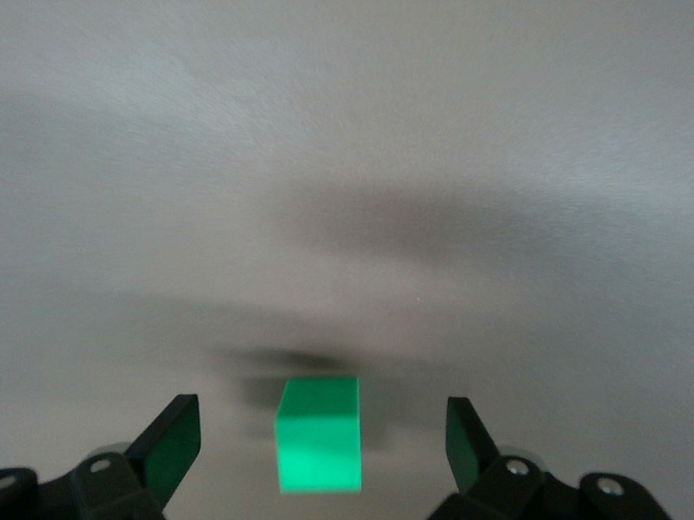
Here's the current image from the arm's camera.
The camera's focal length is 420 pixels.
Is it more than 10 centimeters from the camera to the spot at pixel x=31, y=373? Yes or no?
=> Yes
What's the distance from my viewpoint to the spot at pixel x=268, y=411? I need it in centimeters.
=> 19.5 centimeters
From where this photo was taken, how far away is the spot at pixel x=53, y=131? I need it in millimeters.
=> 176 millimeters
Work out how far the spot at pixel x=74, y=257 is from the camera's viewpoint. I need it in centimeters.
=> 18.5 centimeters
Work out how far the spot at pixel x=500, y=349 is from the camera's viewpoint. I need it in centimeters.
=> 18.5 centimeters
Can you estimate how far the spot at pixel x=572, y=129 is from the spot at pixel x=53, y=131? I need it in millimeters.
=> 215 millimeters
